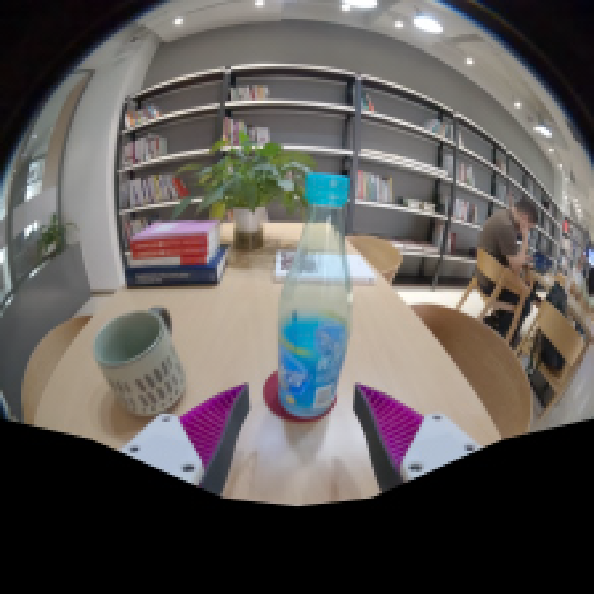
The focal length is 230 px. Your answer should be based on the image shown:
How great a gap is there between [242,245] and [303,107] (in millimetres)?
1599

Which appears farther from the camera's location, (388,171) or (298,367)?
(388,171)

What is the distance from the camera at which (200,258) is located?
0.468 m

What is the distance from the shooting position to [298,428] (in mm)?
217

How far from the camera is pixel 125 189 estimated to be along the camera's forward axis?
5.255 feet

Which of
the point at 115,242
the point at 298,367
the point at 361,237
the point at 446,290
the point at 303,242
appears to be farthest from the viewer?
the point at 446,290

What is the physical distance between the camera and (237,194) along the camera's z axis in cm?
52.9

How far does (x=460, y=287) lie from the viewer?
2.387 meters

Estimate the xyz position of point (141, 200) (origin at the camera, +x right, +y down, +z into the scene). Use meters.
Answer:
(-1.468, -0.904, 1.663)

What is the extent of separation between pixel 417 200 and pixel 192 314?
8.147 ft

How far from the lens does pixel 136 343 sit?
0.775ft

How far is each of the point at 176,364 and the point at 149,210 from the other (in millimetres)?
2332

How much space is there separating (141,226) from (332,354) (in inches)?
92.45

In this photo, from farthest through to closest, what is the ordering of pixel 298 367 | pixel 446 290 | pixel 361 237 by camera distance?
pixel 446 290, pixel 361 237, pixel 298 367

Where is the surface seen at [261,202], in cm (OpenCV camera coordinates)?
(-10.7, -27.2, 63.1)

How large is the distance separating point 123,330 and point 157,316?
61mm

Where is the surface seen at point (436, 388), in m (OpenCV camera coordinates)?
(0.192, 0.128, 0.260)

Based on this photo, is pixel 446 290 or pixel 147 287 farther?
pixel 446 290

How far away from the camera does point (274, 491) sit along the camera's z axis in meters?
0.150

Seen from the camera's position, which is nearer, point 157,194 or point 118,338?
point 118,338

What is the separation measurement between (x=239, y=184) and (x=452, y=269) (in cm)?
301.9

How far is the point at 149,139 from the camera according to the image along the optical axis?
4.510 ft

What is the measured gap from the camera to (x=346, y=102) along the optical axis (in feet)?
5.050
